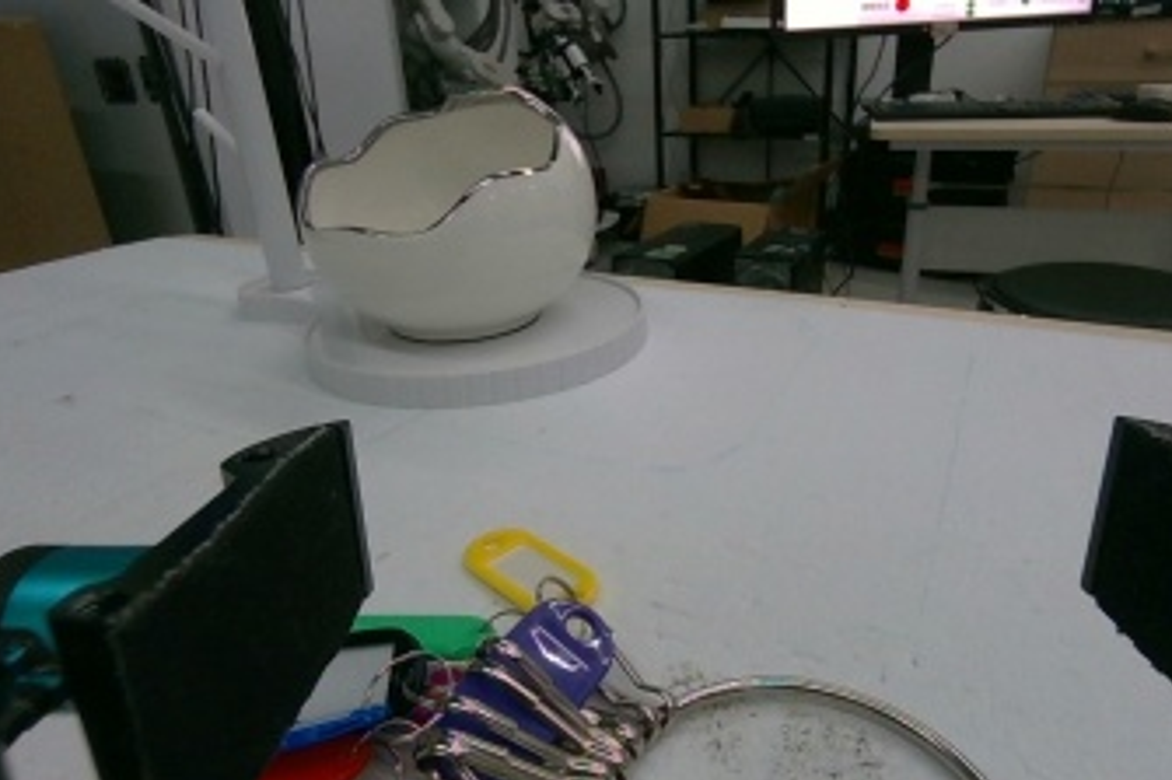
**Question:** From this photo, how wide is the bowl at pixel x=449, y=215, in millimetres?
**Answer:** about 124mm

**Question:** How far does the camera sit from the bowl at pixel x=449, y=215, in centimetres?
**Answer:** about 29.7cm

